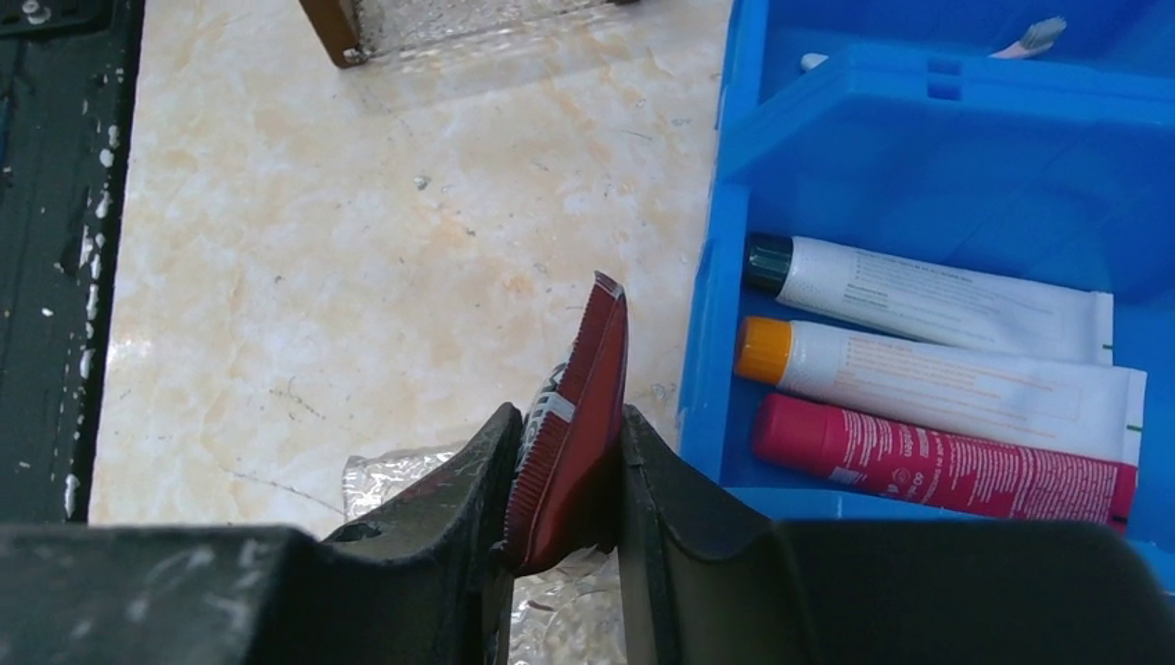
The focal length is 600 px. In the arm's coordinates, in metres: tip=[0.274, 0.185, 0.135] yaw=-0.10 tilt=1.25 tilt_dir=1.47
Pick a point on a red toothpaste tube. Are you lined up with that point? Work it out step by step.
Red toothpaste tube: at (969, 474)
Going straight down, the gripper lands at: (572, 419)
Offset right in the picture ≈ 0.153 m
Offset up in the picture ≈ -0.001 m
Picture right, in the arm's axes = (cos(yaw), sin(yaw)) = (cos(-0.10), sin(-0.10)) = (0.995, -0.100)
Picture up, in the arm's axes = (-sin(yaw), cos(yaw)) = (0.100, 0.995)
Move = offset right × picture right + offset up × picture up = 0.153 × (0.995, -0.100) + (-0.001) × (0.100, 0.995) = (0.152, -0.016) m
Target = tip + move = (0.274, 0.185) + (0.152, -0.016) = (0.426, 0.169) m
Length of the move = √(0.152² + (-0.016)²) = 0.153 m
Lined up (within 0.02 m)? 0.153 ≥ 0.02, so no
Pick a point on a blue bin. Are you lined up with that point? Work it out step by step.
Blue bin: at (935, 153)
Going straight down, the gripper lands at: (572, 419)
Offset right in the picture ≈ 0.129 m
Offset up in the picture ≈ 0.103 m
Picture right, in the arm's axes = (cos(yaw), sin(yaw)) = (cos(-0.10), sin(-0.10)) = (0.995, -0.100)
Picture up, in the arm's axes = (-sin(yaw), cos(yaw)) = (0.100, 0.995)
Move = offset right × picture right + offset up × picture up = 0.129 × (0.995, -0.100) + 0.103 × (0.100, 0.995) = (0.139, 0.090) m
Target = tip + move = (0.274, 0.185) + (0.139, 0.090) = (0.413, 0.275) m
Length of the move = √(0.139² + 0.090²) = 0.166 m
Lined up (within 0.02 m)? 0.166 ≥ 0.02, so no
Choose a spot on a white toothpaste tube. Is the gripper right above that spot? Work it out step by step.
White toothpaste tube: at (1050, 405)
Going straight down, the gripper lands at: (572, 419)
Offset right in the picture ≈ 0.196 m
Offset up in the picture ≈ 0.029 m
Picture right, in the arm's axes = (cos(yaw), sin(yaw)) = (cos(-0.10), sin(-0.10)) = (0.995, -0.100)
Picture up, in the arm's axes = (-sin(yaw), cos(yaw)) = (0.100, 0.995)
Move = offset right × picture right + offset up × picture up = 0.196 × (0.995, -0.100) + 0.029 × (0.100, 0.995) = (0.198, 0.009) m
Target = tip + move = (0.274, 0.185) + (0.198, 0.009) = (0.472, 0.194) m
Length of the move = √(0.198² + 0.009²) = 0.198 m
Lined up (within 0.02 m)? 0.198 ≥ 0.02, so no
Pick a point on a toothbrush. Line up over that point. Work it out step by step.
Toothbrush: at (1042, 33)
Going straight down, the gripper lands at: (572, 419)
Offset right in the picture ≈ 0.245 m
Offset up in the picture ≈ 0.227 m
Picture right, in the arm's axes = (cos(yaw), sin(yaw)) = (cos(-0.10), sin(-0.10)) = (0.995, -0.100)
Picture up, in the arm's axes = (-sin(yaw), cos(yaw)) = (0.100, 0.995)
Move = offset right × picture right + offset up × picture up = 0.245 × (0.995, -0.100) + 0.227 × (0.100, 0.995) = (0.266, 0.201) m
Target = tip + move = (0.274, 0.185) + (0.266, 0.201) = (0.540, 0.386) m
Length of the move = √(0.266² + 0.201²) = 0.333 m
Lined up before the move (within 0.02 m)? 0.333 ≥ 0.02, so no
